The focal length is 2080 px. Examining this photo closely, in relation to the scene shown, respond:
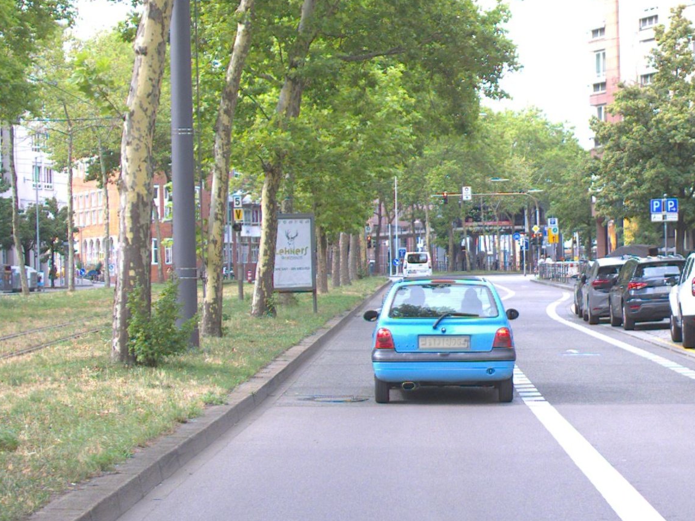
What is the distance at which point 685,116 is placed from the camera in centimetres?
6762

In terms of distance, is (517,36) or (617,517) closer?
(617,517)

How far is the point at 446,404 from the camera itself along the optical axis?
22.8m

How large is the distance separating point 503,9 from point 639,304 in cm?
1518

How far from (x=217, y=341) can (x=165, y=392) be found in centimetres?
986

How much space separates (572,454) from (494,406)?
18.8 ft

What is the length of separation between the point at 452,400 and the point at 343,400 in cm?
123

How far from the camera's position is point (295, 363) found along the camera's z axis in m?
28.7

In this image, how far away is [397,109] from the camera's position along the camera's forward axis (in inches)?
2638

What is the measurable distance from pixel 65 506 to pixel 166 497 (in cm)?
188

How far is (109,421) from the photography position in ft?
57.9

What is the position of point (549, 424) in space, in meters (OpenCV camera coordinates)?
(1.92, 1.55, 19.66)

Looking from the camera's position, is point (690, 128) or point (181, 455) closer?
point (181, 455)

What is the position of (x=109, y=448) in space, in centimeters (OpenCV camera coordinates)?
(-168, 132, 1476)

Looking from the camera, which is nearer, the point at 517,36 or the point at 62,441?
the point at 62,441

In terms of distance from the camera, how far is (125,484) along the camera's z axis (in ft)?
42.1

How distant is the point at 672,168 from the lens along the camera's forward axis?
68019mm

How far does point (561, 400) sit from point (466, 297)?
1.77m

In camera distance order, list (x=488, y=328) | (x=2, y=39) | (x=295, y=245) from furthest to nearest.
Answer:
1. (x=2, y=39)
2. (x=295, y=245)
3. (x=488, y=328)

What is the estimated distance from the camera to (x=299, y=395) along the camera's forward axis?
79.3 ft

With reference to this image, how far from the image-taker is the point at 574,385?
83.1ft

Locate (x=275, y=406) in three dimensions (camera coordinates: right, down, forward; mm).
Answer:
(-774, 1558, 22315)

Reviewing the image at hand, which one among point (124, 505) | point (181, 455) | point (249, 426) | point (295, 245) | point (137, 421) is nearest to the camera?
point (124, 505)
